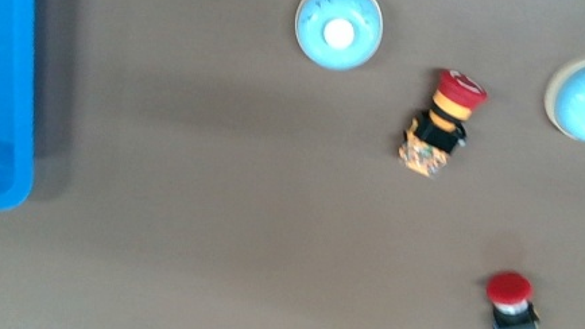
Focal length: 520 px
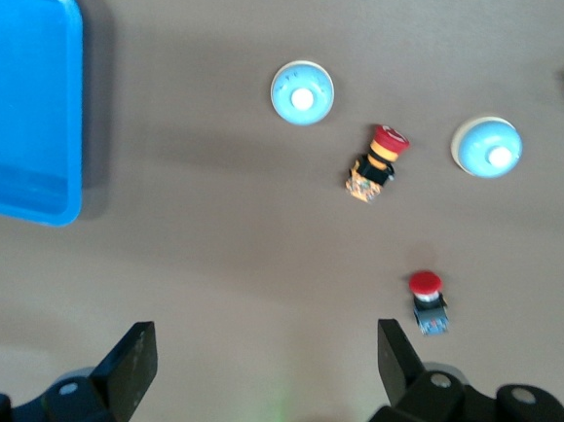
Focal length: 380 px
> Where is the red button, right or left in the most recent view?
right
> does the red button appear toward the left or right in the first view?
right
